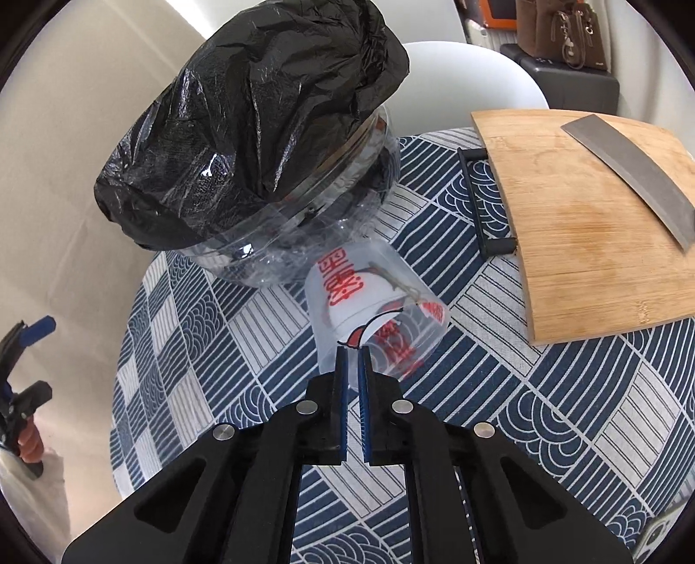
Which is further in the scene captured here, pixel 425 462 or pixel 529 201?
pixel 529 201

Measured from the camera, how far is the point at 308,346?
0.701ft

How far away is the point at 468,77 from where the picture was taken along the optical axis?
261 millimetres

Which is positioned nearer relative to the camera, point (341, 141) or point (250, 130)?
point (250, 130)

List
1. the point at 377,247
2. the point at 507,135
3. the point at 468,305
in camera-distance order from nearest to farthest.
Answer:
the point at 377,247, the point at 468,305, the point at 507,135

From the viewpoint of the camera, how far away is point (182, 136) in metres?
0.09

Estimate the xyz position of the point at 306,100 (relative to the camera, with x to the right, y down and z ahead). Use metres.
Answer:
(-0.018, -0.085, 0.098)

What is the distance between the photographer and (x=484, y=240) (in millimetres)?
175

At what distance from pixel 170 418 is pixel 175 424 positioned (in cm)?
1.5

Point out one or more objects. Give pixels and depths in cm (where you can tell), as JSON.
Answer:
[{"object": "cup", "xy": [369, 304], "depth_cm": 12.2}, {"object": "cutting board", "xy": [582, 217]}, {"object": "cleaver", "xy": [634, 169]}]

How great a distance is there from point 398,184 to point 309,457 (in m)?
0.24

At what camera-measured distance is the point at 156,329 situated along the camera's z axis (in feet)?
1.10

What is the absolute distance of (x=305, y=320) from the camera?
0.740 feet

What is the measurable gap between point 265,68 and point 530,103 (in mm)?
341

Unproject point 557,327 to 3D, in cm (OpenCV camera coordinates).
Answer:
(13.0, 2.4, 12.6)

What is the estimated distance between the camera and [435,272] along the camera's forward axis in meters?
0.19

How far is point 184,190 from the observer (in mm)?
108

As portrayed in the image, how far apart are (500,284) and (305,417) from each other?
16.1 centimetres
